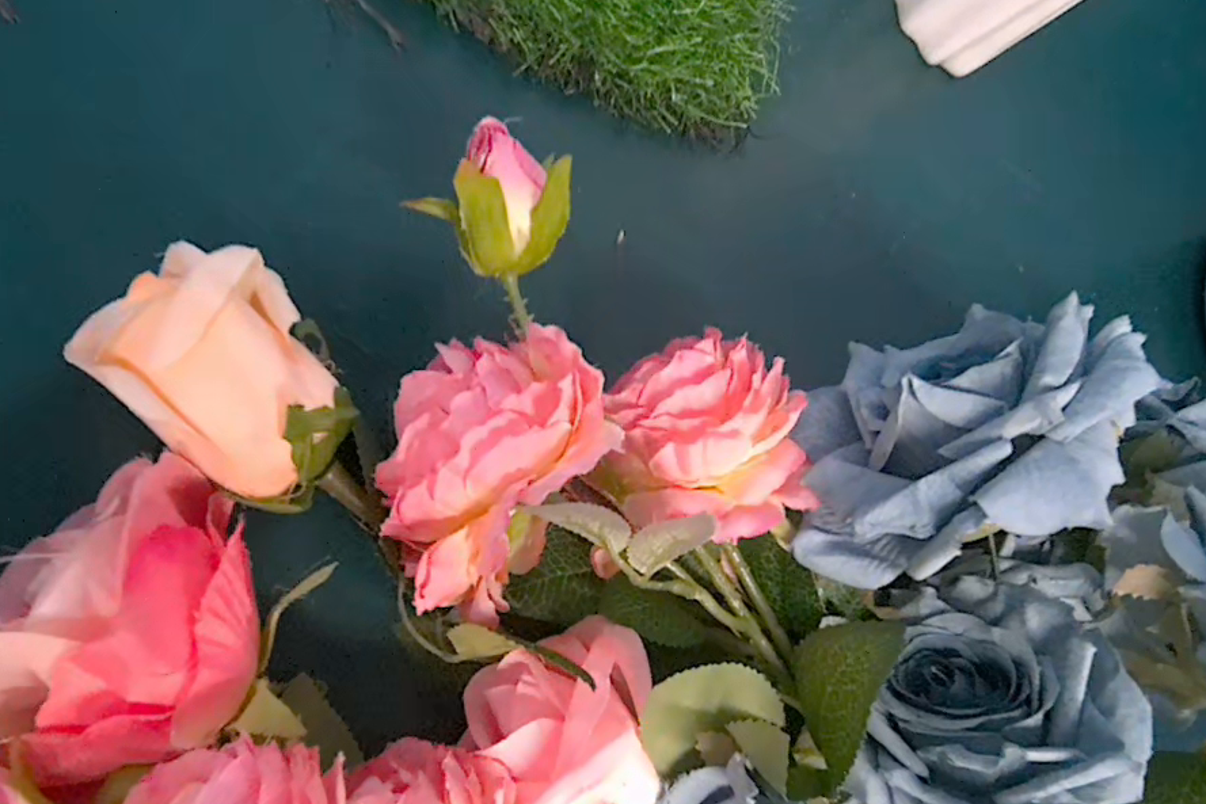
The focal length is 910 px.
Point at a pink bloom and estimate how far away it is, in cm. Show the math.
Position in the image: (505, 427)
Edges: (412, 556), (563, 334)
Size in pixels = √((563 − 412)² + (556 − 334)²) = 268 px
Actual size ≈ 6.0 cm
Distance = focal length × actual size ÷ size in pixels = 910 × 6.0 ÷ 268 = 20.4 cm
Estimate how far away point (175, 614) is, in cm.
18.6
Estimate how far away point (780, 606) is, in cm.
25.3
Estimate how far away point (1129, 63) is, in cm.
42.2
